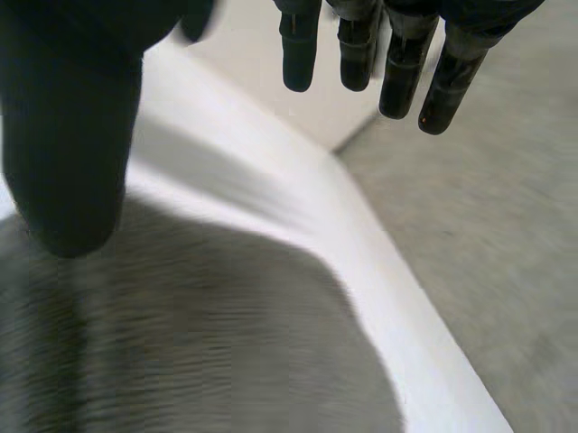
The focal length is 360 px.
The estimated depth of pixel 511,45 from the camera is 70 centimetres.
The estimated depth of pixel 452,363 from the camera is 52 centimetres.
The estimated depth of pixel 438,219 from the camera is 70 centimetres.
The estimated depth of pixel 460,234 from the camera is 66 centimetres.
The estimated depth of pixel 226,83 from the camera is 67 centimetres.
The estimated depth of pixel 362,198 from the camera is 82 centimetres.
